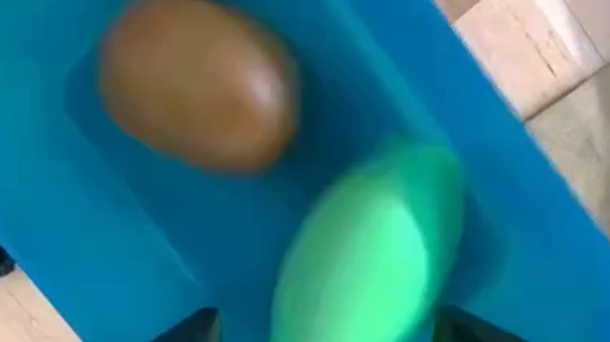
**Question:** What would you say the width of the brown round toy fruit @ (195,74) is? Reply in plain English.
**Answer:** The real width of the brown round toy fruit @ (195,74) is roughly 6.0 cm.

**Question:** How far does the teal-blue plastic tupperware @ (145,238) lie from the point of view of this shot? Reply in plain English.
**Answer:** The estimated depth of the teal-blue plastic tupperware @ (145,238) from the camera is 19.5 cm.

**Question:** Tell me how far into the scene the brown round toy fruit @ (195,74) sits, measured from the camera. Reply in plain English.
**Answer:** The camera's distance to the brown round toy fruit @ (195,74) comes out to 13.6 cm.

